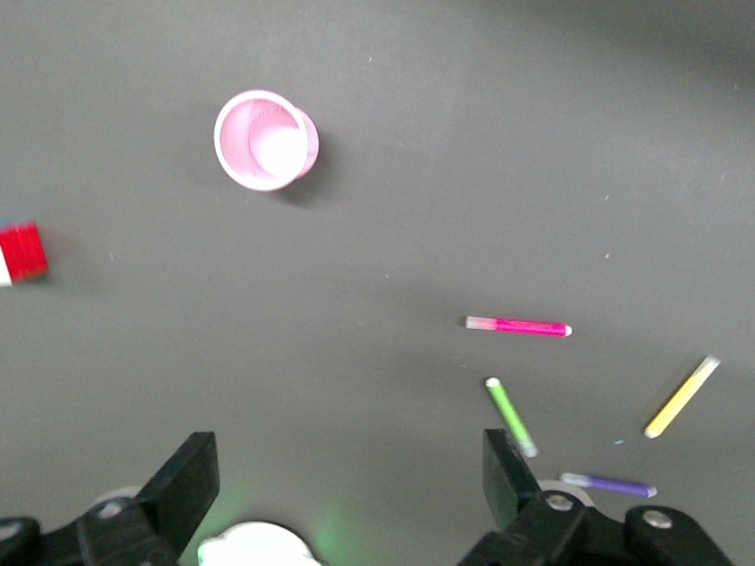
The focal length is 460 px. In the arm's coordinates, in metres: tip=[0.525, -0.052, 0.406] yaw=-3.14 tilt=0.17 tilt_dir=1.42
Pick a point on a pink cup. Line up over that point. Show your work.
Pink cup: at (266, 138)
Spot straight below the gripper: (381, 253)
Gap right in the image ≈ -0.130 m
Gap up in the image ≈ 0.138 m
Image right, in the arm's axes = (cos(yaw), sin(yaw)) = (cos(-3.14), sin(-3.14)) = (-1.000, -0.002)
Image up, in the arm's axes = (-sin(yaw), cos(yaw)) = (0.002, -1.000)
Move = gap right × image right + gap up × image up = -0.130 × (-1.000, -0.002) + 0.138 × (0.002, -1.000) = (0.130, -0.138) m
Target = tip + move = (0.525, -0.052) + (0.130, -0.138) = (0.655, -0.190) m
Distance to move = √(0.130² + (-0.138)²) = 0.190 m
Lined up before the move (within 0.02 m)? 0.190 ≥ 0.02, so no
